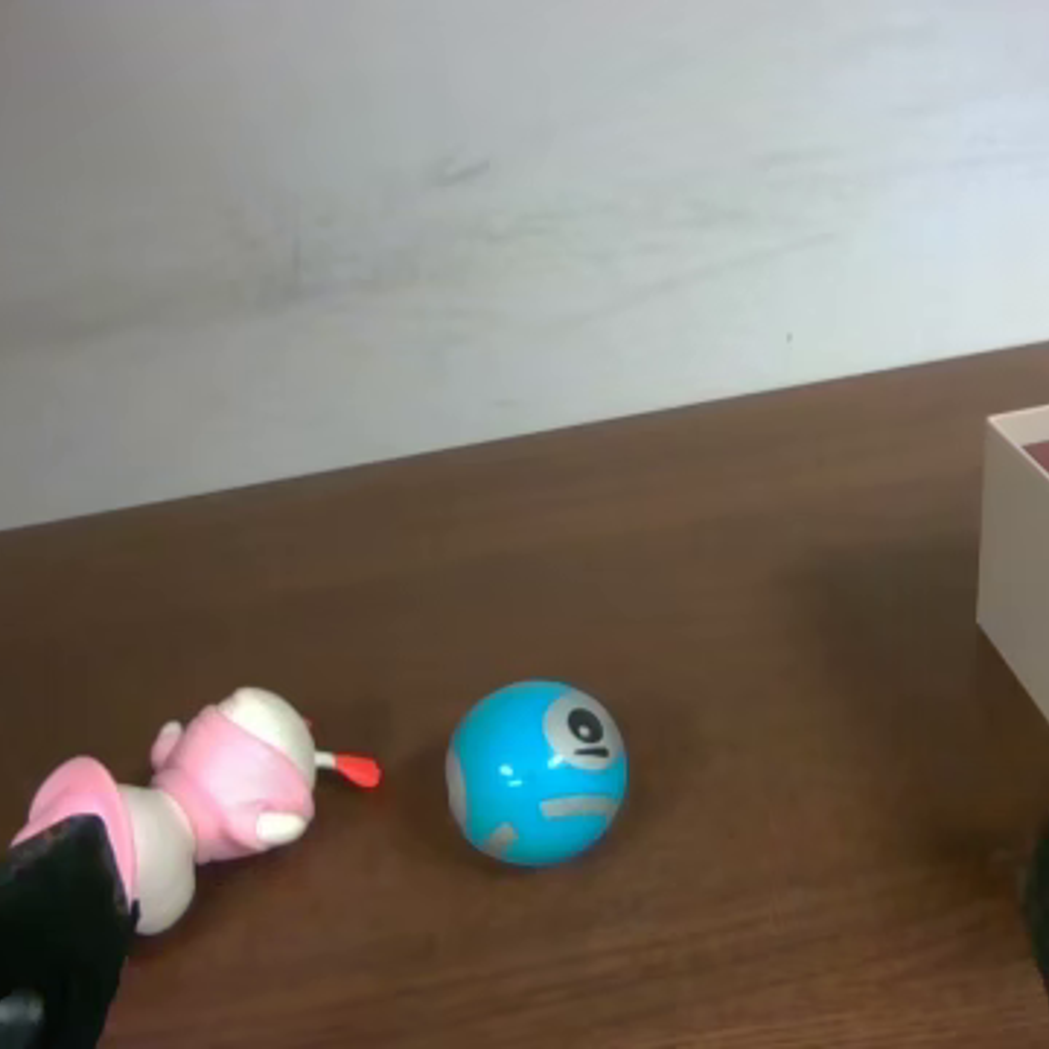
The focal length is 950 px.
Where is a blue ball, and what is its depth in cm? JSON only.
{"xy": [534, 756], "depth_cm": 28.8}
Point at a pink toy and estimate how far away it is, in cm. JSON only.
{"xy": [222, 805], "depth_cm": 32.0}
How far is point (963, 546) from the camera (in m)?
0.437
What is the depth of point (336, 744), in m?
0.392
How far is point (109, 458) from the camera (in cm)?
62.8
